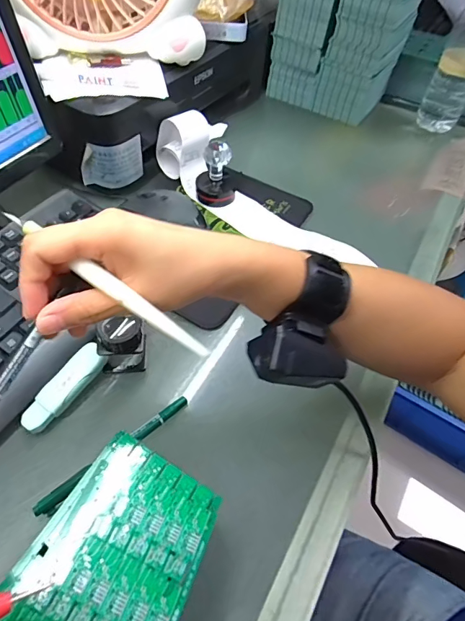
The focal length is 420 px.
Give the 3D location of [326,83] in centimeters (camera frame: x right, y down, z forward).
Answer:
(15.4, -37.5, 67.6)

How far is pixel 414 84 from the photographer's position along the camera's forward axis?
705 mm

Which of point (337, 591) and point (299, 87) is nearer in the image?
point (337, 591)

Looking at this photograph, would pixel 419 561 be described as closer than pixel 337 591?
No

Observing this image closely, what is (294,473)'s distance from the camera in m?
0.365

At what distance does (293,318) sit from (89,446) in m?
0.215

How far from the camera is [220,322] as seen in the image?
433 mm

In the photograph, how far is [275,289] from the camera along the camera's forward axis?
0.909ft

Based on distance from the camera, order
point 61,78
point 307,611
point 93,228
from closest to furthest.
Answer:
point 93,228 → point 307,611 → point 61,78

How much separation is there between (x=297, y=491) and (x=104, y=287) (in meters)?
0.235

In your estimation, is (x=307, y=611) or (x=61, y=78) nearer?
(x=307, y=611)

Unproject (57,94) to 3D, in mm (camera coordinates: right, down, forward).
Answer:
(-199, -245, 453)

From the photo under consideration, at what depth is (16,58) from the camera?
1.319ft

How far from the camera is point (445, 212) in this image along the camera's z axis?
559mm

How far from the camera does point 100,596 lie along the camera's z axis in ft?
0.837

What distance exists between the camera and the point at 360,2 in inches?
22.59

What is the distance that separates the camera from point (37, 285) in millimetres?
233

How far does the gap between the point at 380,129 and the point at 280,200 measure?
32.4cm

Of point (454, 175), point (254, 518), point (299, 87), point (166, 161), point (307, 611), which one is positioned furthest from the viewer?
point (299, 87)

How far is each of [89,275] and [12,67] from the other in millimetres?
314

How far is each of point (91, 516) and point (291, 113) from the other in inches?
27.46

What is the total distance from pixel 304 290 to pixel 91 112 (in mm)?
344

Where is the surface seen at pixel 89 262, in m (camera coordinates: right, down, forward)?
(-0.082, -0.028, 0.238)
